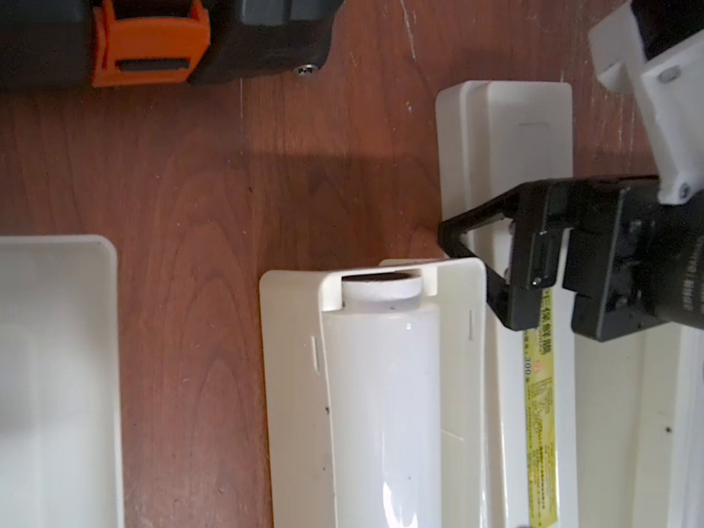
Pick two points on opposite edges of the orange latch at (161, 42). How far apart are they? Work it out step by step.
Physical size: about 3.5 cm
Edge pixels: (95, 40), (209, 44)
Apparent size = sqrt((209 - 95)^2 + (44 - 40)^2) = 114 px
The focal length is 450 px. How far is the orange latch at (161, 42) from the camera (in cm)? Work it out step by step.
Distance from the camera = focal length * physical size / apparent size = 450 * 3.5 / 114 = 13.8 cm
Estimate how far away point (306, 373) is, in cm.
19.4
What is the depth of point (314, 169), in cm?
23.7
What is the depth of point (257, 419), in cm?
23.4
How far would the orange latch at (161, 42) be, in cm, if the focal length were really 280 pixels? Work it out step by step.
Distance from the camera = focal length * physical size / apparent size = 280 * 3.5 / 114 = 8.6 cm
